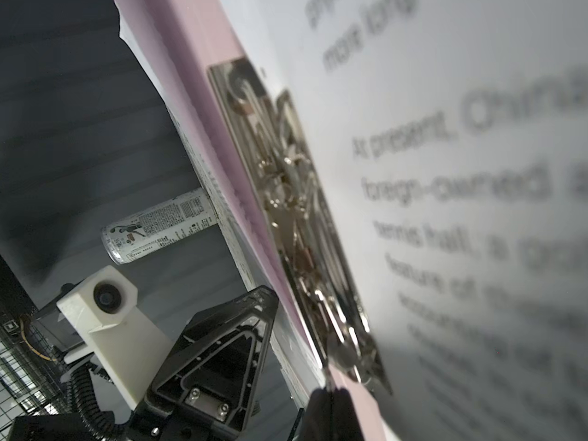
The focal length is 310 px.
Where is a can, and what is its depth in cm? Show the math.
Position in the image: (160, 226)
Edges: (150, 208), (167, 245)
Span in pixels = sqrt((167 - 150)^2 + (245 - 208)^2) = 41 px
Real span ≈ 5.4 cm
Distance from the camera = focal length * real span / span in pixels = 310 * 5.4 / 41 = 40.8 cm
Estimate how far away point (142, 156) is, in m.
0.53
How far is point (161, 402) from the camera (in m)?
0.20
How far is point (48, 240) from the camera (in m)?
0.49
